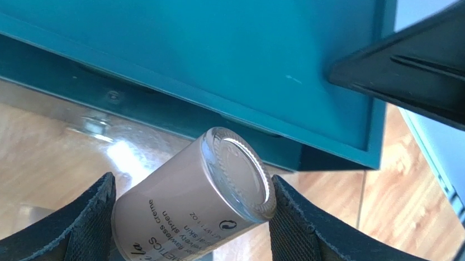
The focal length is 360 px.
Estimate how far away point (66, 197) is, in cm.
29.9
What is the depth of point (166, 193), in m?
0.119
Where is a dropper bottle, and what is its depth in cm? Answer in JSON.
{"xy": [186, 222], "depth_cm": 11.7}
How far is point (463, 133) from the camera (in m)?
0.508
